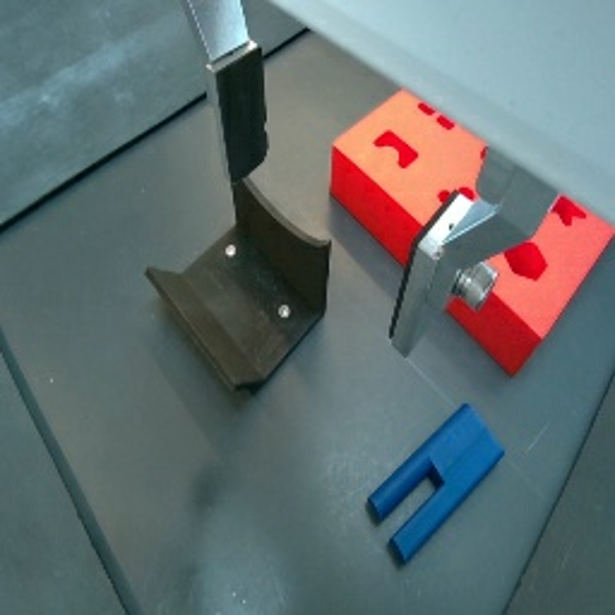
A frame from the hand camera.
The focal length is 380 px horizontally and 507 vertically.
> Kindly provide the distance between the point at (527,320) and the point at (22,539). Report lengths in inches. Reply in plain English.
Somewhere around 14.5 in.
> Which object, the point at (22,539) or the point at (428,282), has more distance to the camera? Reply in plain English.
The point at (22,539), it's more distant.
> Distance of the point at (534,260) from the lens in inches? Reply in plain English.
It's 12.7 in away.
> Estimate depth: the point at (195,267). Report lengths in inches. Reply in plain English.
Around 14.3 in.
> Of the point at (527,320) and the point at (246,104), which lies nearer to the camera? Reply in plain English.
The point at (246,104) sits closer.
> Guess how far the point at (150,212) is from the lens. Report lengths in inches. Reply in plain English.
15.8 in.
